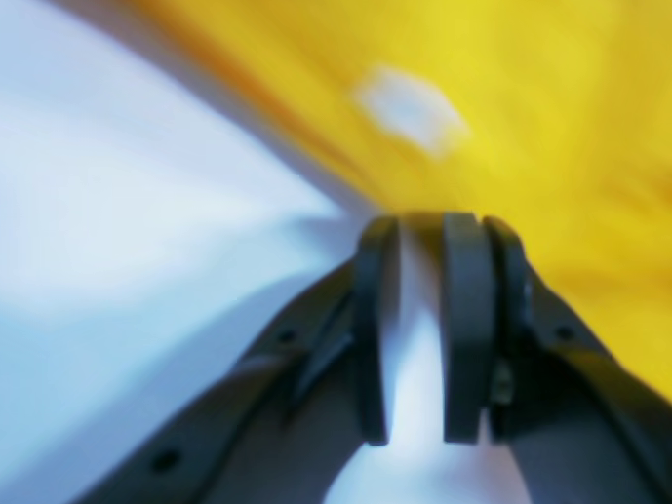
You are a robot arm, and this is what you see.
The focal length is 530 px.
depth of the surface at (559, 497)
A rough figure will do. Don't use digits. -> seventy-three millimetres
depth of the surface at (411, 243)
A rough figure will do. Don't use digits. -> one hundred eighteen millimetres
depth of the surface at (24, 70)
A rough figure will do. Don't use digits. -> one hundred thirty-two millimetres
